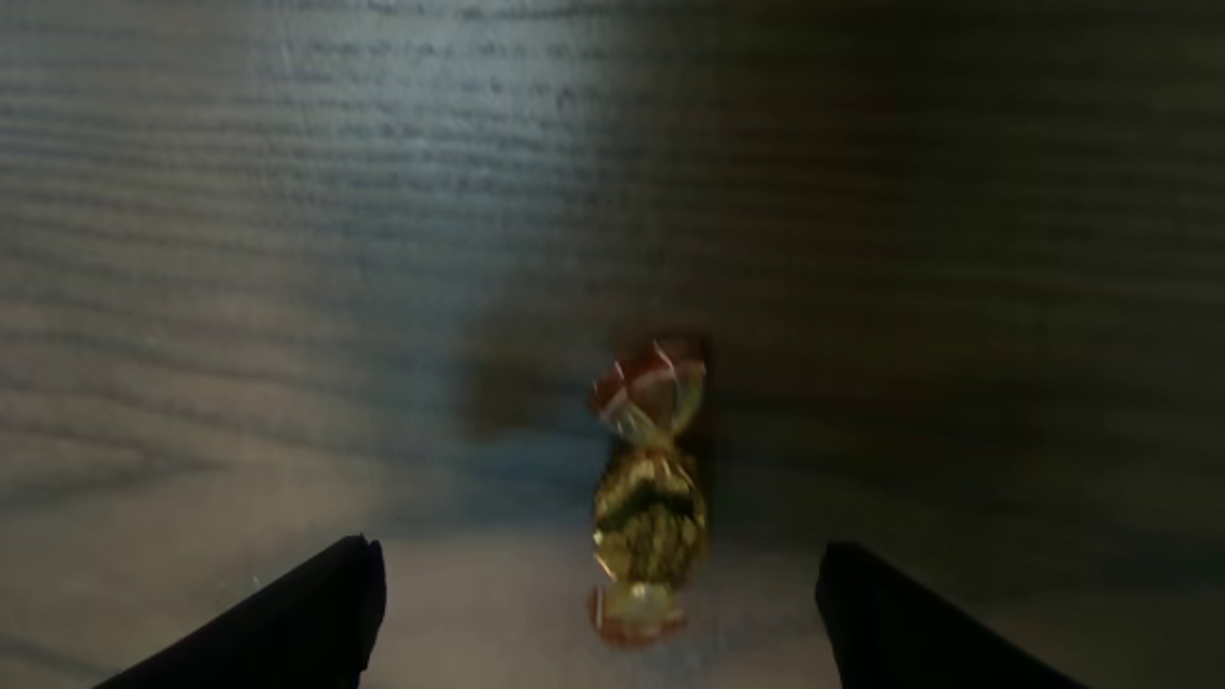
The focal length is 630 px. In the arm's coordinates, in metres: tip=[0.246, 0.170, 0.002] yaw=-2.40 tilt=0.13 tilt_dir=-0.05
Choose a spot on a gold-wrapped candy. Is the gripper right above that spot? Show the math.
Gold-wrapped candy: at (647, 393)
Going straight down, the gripper lands at: (616, 509)
Offset right in the picture ≈ 0.004 m
Offset up in the picture ≈ 0.019 m
Picture right, in the arm's axes = (cos(yaw), sin(yaw)) = (cos(-2.40), sin(-2.40)) = (-0.737, -0.675)
Picture up, in the arm's axes = (-sin(yaw), cos(yaw)) = (0.675, -0.737)
Move = offset right · picture right + offset up · picture up = 0.004 · (-0.737, -0.675) + 0.019 · (0.675, -0.737) = (0.010, -0.017) m
New position = tip + move = (0.246, 0.170) + (0.010, -0.017) = (0.256, 0.153) m
Distance to move = √(0.010² + (-0.017)²) = 0.01972 m
Lined up (within 0.02 m)? 0.01972 < 0.02, so yes
